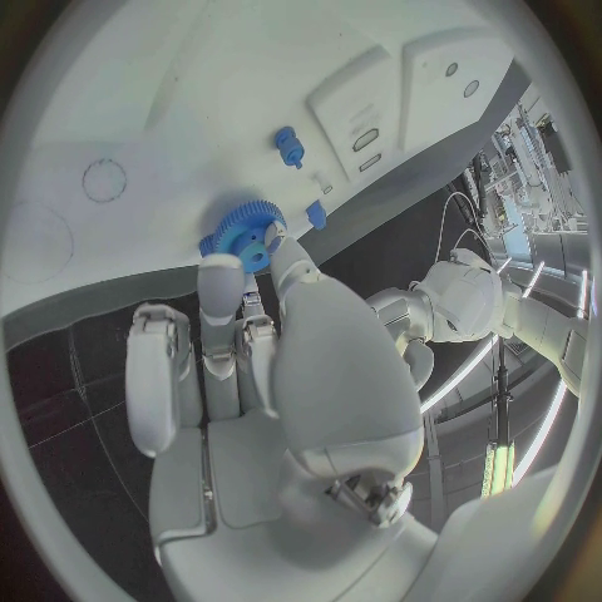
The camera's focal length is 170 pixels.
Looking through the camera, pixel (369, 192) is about 0.23 m away.
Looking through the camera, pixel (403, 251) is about 0.55 m away.
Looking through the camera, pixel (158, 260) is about 0.12 m away.
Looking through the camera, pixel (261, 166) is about 0.10 m away.
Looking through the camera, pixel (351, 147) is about 0.11 m away.
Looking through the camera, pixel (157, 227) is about 0.09 m away.
